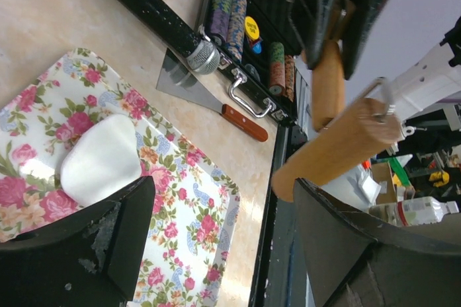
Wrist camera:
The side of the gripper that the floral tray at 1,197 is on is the left.
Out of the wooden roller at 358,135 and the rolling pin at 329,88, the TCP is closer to the wooden roller.
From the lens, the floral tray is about 227 millimetres away.
